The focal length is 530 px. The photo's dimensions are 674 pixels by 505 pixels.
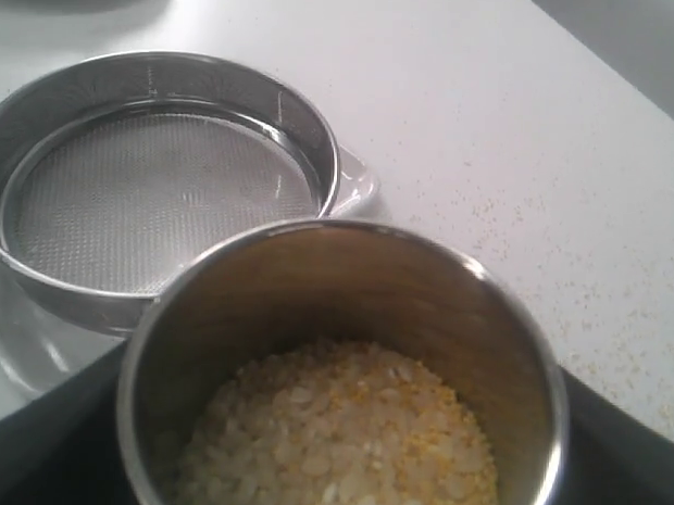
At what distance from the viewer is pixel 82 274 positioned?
30.7 centimetres

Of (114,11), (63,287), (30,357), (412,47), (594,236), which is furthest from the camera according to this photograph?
(412,47)

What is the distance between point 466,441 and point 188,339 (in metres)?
0.060

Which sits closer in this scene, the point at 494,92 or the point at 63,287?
the point at 63,287

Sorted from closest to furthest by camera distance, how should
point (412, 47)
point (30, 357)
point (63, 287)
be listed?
point (63, 287) < point (30, 357) < point (412, 47)

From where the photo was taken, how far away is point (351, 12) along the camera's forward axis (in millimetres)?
538

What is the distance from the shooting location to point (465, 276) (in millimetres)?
107

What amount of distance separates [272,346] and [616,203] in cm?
39.4

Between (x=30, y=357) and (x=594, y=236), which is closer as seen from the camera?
(x=30, y=357)

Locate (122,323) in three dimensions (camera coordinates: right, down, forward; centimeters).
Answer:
(-10.2, 3.4, 25.9)

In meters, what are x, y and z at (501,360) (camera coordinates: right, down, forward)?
(0.033, 0.022, 0.109)

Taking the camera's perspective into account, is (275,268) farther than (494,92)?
No

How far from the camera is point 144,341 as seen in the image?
0.092 meters

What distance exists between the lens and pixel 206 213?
1.138 feet

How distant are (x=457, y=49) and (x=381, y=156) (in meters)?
0.193

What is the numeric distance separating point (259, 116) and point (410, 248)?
12.24 inches

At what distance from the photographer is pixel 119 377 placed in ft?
0.296

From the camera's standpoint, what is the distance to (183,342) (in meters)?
0.104

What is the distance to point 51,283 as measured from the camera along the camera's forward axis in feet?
0.783

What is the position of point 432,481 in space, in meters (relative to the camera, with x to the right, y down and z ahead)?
(0.018, 0.044, 0.104)

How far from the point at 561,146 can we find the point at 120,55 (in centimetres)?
35.8

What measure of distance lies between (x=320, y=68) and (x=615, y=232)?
27.8 centimetres

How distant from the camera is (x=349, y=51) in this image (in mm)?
496
